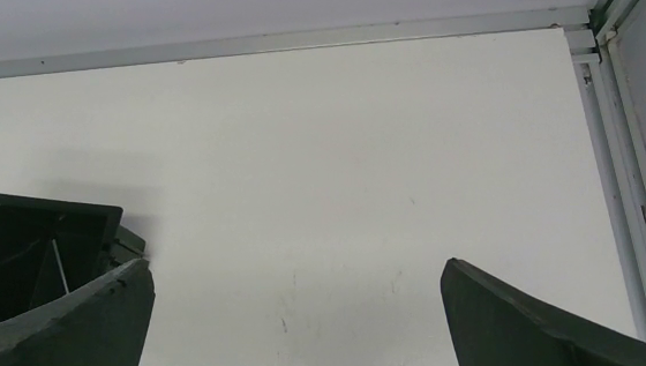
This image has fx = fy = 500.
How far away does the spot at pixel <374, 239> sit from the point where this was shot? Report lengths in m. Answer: 0.453
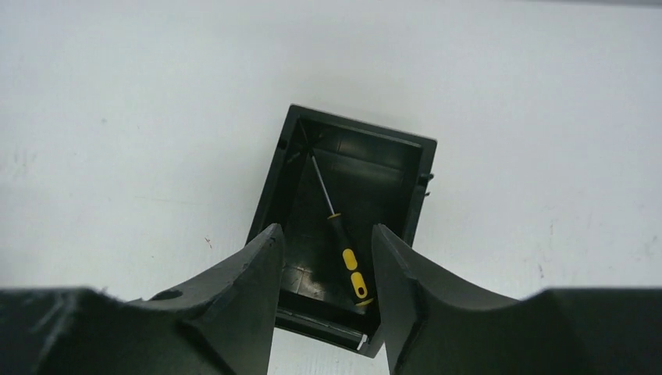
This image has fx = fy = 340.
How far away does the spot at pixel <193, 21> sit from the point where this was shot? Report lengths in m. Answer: 0.375
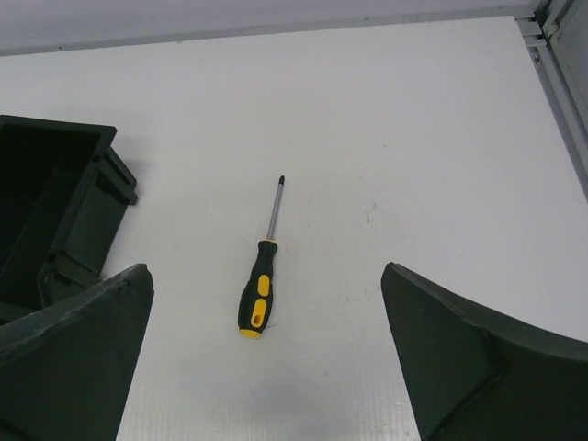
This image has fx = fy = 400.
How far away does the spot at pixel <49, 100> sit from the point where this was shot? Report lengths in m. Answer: 0.458
